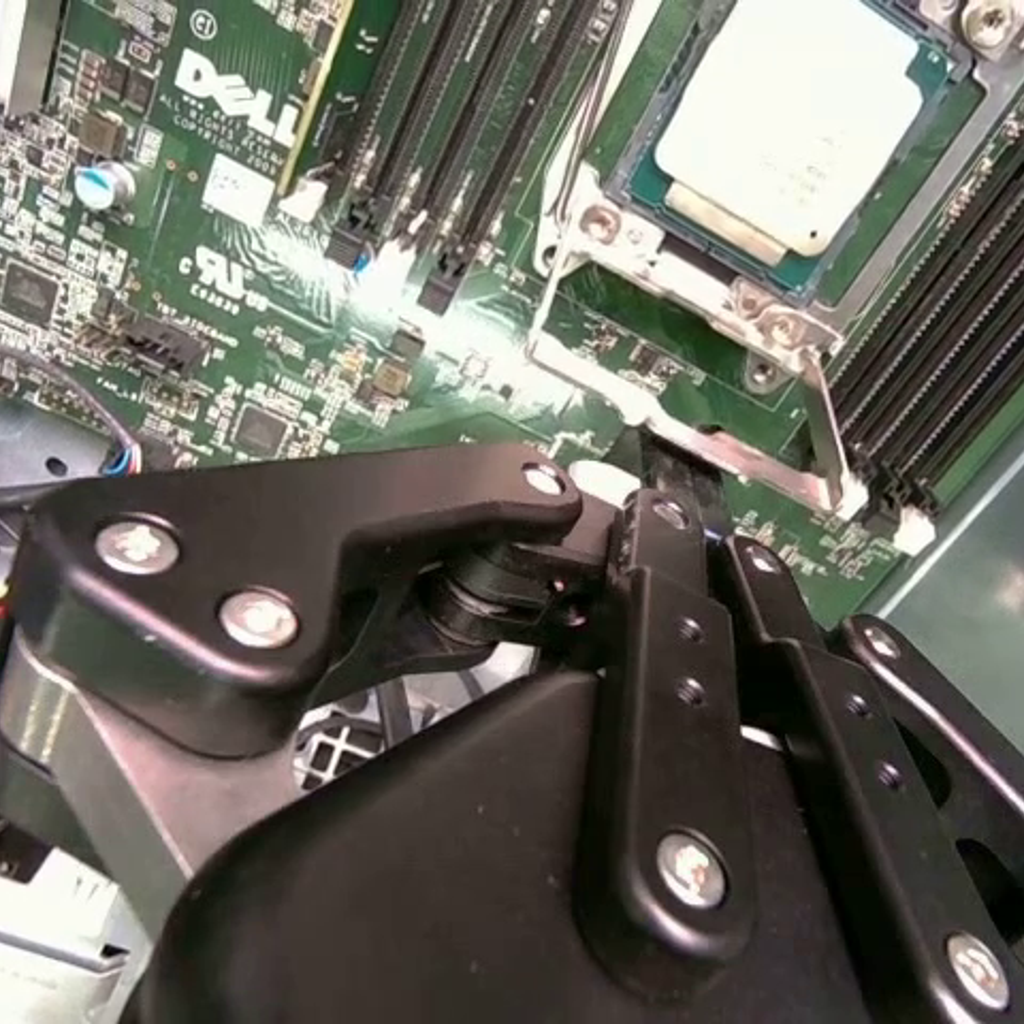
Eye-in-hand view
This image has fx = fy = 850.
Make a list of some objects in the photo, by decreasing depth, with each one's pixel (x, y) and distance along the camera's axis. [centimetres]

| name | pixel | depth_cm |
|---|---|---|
| black RAM slot | [472, 222] | 18.2 |
| black RAM slot | [438, 195] | 17.8 |
| black RAM slot | [408, 139] | 17.2 |
| silver cylindrical capacitor | [103, 186] | 17.2 |
| black RAM slot | [348, 150] | 17.0 |
| black RAM slot | [350, 237] | 16.8 |

